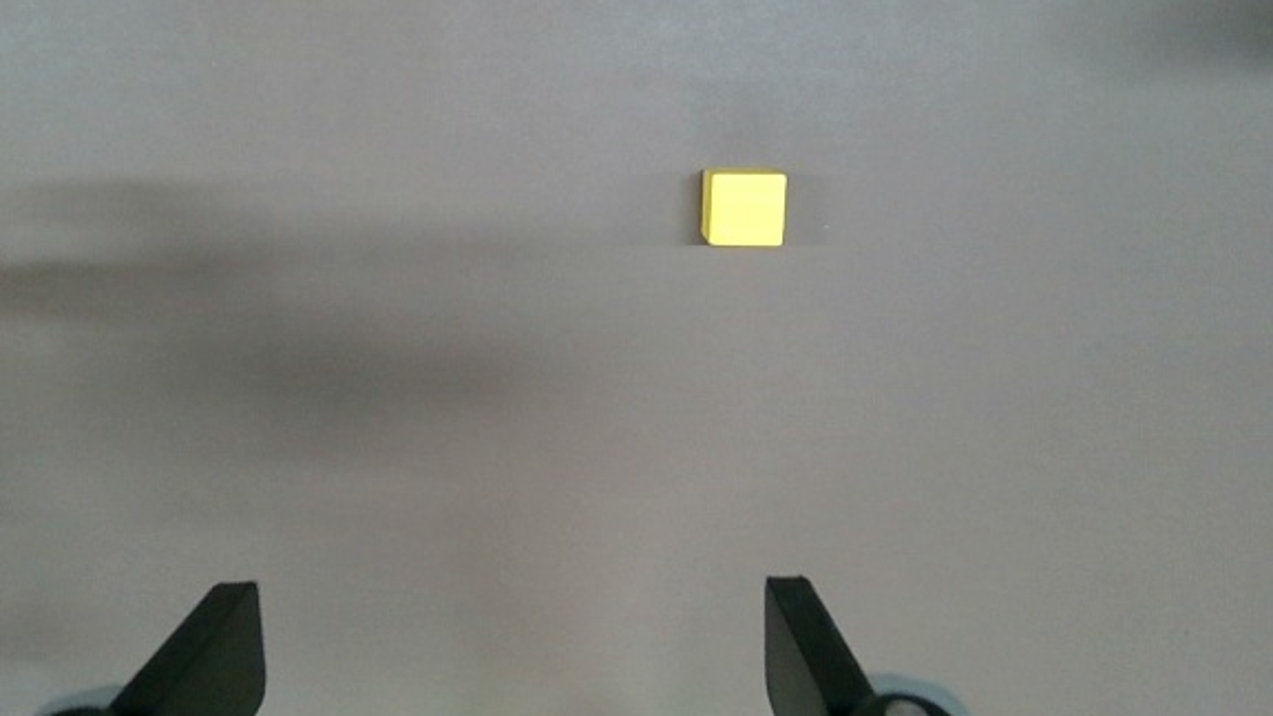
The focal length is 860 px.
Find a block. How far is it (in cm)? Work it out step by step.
Position in the image: (743, 208)
Edges: (701, 207), (785, 207)
Apparent span = 785 − 701 = 84 px
Actual span ≈ 5.6 cm
Distance from the camera = focal length × actual span ÷ apparent span = 860 × 5.6 ÷ 84 = 57.3 cm
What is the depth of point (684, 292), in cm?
63.7
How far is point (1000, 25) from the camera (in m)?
0.591
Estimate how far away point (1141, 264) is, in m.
0.620
